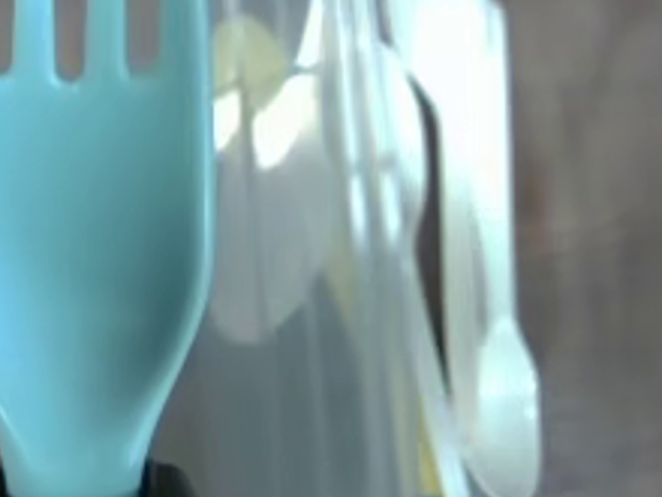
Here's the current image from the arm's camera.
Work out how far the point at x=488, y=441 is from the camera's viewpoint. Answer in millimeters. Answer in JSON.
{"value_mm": 334}
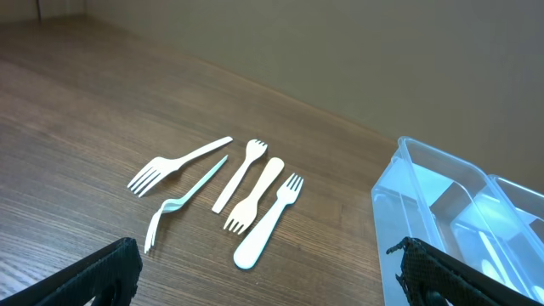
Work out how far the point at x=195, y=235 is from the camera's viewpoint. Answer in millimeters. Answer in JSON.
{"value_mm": 276}
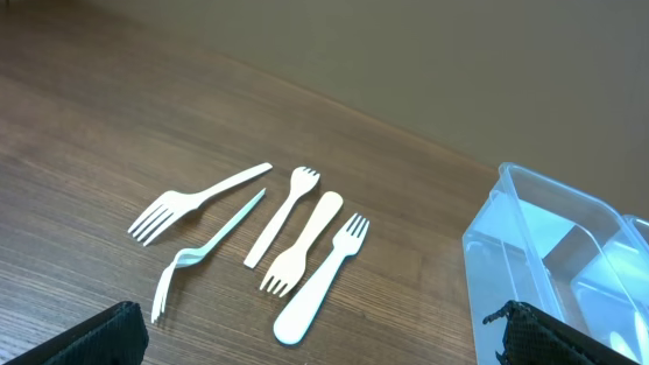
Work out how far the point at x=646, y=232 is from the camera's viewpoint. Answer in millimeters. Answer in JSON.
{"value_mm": 389}
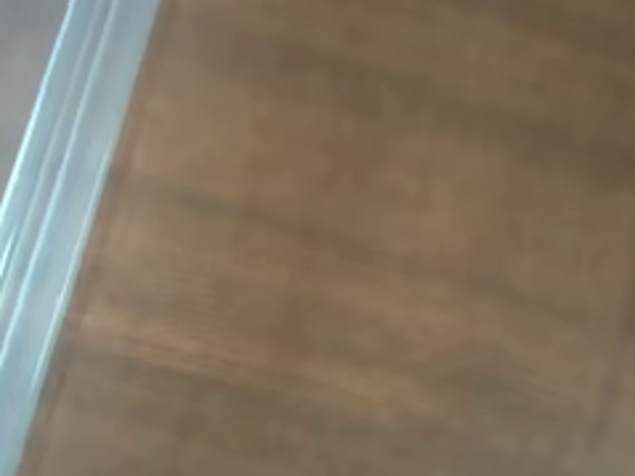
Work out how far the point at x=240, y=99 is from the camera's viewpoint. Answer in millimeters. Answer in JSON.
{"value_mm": 298}
